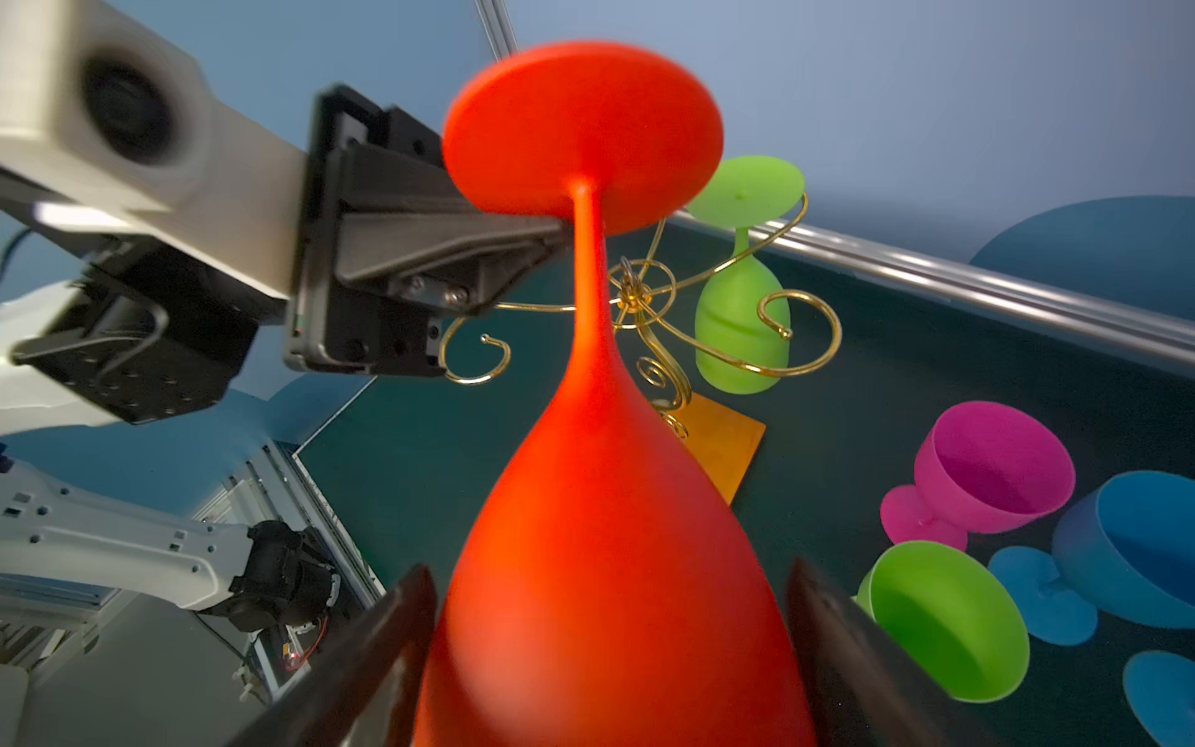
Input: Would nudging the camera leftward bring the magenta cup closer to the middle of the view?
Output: no
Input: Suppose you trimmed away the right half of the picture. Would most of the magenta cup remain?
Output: no
